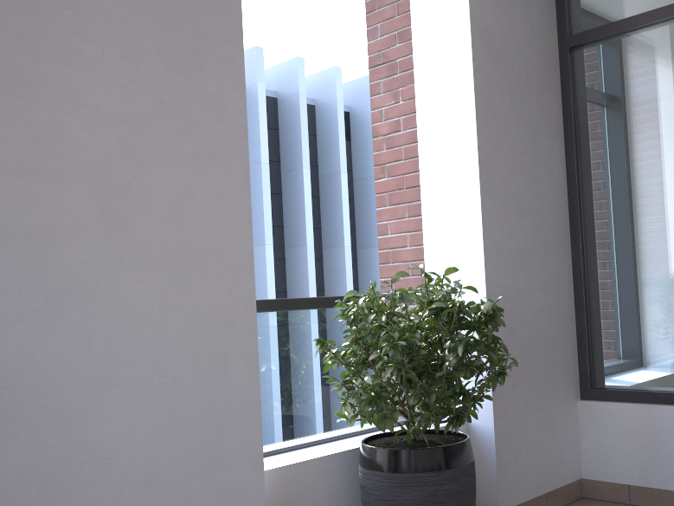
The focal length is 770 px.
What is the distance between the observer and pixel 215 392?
94.7 inches

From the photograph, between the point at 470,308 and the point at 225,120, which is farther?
the point at 470,308

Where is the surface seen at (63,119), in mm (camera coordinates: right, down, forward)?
(-748, -365, 2145)

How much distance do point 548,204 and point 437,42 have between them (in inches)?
38.9

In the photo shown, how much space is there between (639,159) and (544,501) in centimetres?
174

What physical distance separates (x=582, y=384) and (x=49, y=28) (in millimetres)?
3028

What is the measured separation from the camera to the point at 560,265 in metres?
3.91

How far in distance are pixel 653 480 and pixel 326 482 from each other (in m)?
1.75

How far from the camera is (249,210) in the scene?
2.56m

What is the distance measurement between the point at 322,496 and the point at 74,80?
1.69 metres

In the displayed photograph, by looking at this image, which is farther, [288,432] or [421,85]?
[421,85]

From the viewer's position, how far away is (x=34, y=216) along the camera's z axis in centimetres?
207

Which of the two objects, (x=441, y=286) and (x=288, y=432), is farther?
(x=288, y=432)

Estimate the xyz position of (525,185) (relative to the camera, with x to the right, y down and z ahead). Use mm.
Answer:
(925, -329, 3738)

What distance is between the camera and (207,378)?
2.39 metres

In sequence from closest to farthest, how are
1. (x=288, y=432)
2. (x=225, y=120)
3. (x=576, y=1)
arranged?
(x=225, y=120), (x=288, y=432), (x=576, y=1)

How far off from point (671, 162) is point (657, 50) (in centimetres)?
55

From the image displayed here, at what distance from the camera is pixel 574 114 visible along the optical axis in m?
4.02

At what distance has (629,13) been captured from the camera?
3808 mm

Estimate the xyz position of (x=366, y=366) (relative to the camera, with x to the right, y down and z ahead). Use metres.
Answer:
(0.11, 0.41, 2.78)

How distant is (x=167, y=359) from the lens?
2.30 meters

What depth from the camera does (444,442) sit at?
2.86 metres

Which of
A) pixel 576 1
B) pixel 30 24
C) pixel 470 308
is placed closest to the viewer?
pixel 30 24
